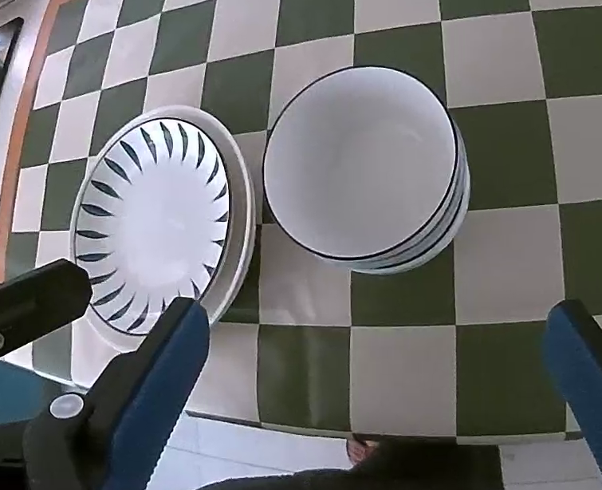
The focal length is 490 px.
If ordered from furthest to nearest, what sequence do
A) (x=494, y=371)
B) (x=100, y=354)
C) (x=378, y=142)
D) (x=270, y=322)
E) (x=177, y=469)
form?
(x=177, y=469), (x=100, y=354), (x=270, y=322), (x=494, y=371), (x=378, y=142)

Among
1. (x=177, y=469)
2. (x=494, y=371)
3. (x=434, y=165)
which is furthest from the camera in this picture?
(x=177, y=469)

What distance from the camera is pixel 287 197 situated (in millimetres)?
282

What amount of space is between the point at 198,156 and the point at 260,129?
0.192ft

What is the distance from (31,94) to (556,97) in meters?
0.627

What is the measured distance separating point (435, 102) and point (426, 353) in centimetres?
17.3

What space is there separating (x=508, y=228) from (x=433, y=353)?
10.1 centimetres

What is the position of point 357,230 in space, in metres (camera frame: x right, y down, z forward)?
(0.031, -0.008, 0.270)

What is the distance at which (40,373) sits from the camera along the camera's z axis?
19.36 inches

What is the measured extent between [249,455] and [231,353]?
97.1 centimetres

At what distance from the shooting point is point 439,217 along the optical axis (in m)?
0.251

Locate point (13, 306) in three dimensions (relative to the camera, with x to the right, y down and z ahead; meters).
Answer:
(-0.080, 0.019, 0.120)

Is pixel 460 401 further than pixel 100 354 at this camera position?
No

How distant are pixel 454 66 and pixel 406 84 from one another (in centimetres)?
11.7

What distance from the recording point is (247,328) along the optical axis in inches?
15.31

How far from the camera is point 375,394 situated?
13.38 inches

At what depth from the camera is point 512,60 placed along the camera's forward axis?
330 mm

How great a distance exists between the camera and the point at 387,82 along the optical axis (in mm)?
268

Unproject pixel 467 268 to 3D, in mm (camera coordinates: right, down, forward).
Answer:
(114, 18, 326)

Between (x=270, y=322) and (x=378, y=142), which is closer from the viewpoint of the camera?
(x=378, y=142)

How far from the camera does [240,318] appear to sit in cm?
39.3

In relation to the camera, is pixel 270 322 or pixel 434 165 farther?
pixel 270 322

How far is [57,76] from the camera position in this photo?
559mm
